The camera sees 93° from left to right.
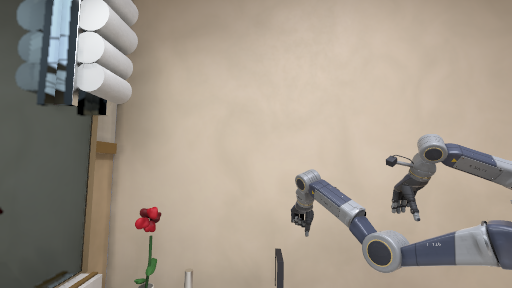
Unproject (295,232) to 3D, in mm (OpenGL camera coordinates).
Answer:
(224, -502, -1372)

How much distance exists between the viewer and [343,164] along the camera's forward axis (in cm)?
139.5

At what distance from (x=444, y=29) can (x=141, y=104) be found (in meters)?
1.86

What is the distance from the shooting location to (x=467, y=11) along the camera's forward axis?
1.45 metres

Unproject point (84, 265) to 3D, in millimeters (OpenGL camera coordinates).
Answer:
(-804, -570, -1134)

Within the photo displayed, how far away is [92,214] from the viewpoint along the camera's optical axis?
1.26m

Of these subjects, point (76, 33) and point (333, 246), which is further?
point (333, 246)

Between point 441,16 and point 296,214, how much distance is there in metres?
1.50

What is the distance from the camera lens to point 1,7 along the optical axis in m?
0.76

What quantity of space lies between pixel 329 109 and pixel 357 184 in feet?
1.51

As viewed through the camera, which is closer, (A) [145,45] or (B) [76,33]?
(B) [76,33]

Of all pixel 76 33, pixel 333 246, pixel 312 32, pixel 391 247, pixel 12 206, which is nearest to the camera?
pixel 391 247

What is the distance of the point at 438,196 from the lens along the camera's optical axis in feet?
4.49

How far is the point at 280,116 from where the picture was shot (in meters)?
1.43

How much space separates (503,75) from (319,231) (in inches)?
55.44

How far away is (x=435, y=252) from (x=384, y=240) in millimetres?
99

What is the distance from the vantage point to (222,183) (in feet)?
4.60

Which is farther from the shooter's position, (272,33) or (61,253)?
(272,33)

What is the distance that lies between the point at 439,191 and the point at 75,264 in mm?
1891

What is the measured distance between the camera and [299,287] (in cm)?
134.8

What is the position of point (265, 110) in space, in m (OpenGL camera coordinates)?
(0.056, 0.198, -1.430)

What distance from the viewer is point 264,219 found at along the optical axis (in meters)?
1.38

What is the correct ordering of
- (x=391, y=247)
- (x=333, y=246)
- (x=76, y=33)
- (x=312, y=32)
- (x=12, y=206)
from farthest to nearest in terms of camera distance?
(x=312, y=32) > (x=333, y=246) > (x=76, y=33) > (x=12, y=206) > (x=391, y=247)
